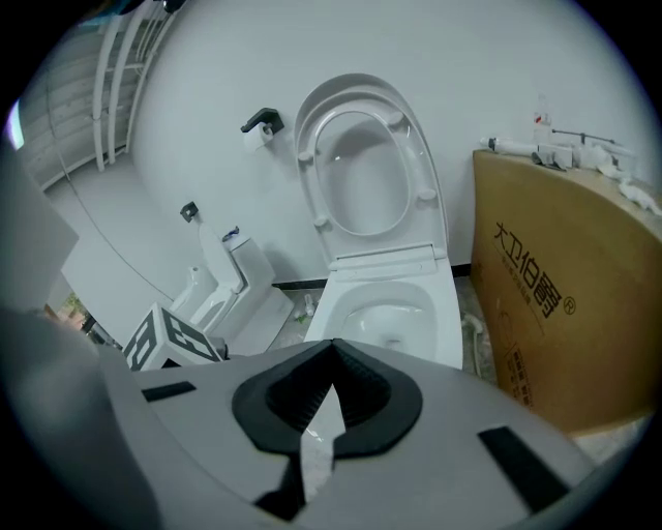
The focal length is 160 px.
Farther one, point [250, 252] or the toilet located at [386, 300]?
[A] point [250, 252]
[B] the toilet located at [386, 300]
[A] point [250, 252]
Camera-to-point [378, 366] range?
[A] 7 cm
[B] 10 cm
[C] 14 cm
[A] 7 cm
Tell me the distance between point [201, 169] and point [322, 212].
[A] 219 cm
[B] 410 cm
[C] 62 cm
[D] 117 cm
[D] 117 cm
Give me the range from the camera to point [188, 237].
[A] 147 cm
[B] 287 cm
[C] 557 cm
[A] 147 cm
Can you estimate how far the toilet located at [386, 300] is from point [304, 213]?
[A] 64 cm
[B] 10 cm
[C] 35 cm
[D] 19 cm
[A] 64 cm
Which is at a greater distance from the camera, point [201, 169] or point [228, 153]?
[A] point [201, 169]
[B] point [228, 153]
[A] point [201, 169]
